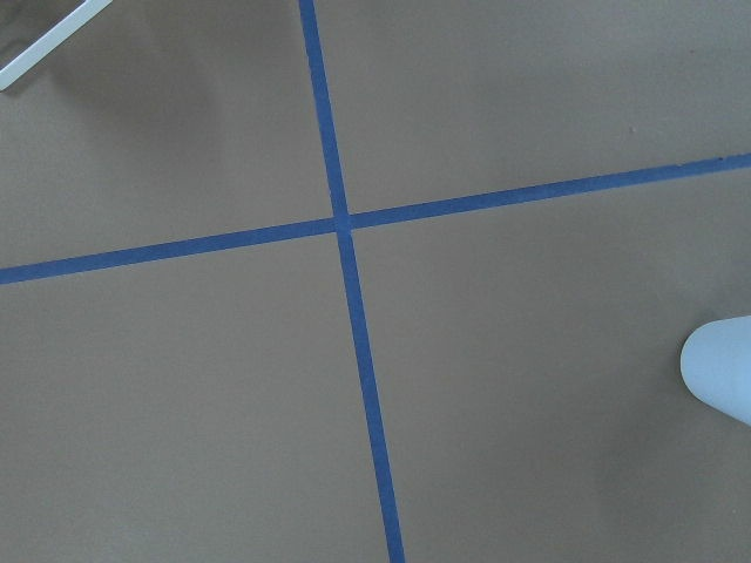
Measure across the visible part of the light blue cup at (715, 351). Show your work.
Physical span ~ 5.7 cm
Opposite edges: (715, 320), (715, 408)
Span in the image = 408 - 320 = 88 px
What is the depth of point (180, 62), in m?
0.358
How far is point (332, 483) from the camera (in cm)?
35.7
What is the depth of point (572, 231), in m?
0.370
